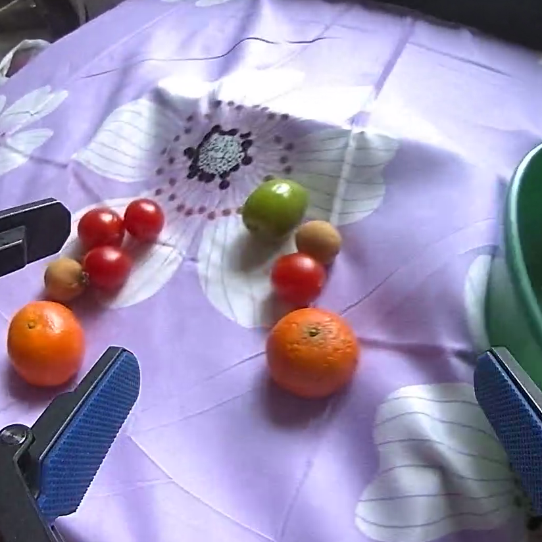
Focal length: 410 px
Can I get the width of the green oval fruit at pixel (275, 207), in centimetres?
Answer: 4.0
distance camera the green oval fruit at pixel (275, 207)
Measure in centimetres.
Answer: 22.8
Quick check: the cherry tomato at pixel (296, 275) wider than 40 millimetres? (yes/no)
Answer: No
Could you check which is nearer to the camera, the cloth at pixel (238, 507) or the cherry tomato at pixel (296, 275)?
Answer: cloth
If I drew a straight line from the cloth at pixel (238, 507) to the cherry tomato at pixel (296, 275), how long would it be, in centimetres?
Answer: 11.5
